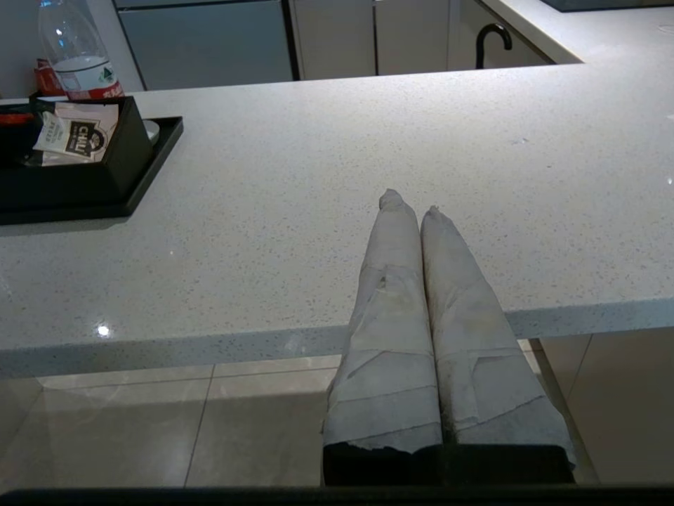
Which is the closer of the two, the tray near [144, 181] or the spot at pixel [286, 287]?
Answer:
The spot at pixel [286, 287]
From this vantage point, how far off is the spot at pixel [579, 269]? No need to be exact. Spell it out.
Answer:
Three hundred eighty-two millimetres
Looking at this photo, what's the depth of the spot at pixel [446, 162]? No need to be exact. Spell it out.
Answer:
Five hundred forty-eight millimetres
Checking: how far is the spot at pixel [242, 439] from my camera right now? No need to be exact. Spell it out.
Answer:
One thousand two hundred eighty-three millimetres
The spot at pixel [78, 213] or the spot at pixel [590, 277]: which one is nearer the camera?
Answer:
The spot at pixel [590, 277]
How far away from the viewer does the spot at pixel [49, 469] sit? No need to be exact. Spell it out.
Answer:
One thousand two hundred seventy-eight millimetres
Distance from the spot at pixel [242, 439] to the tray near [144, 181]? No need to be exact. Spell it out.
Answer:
Nine hundred fifty millimetres
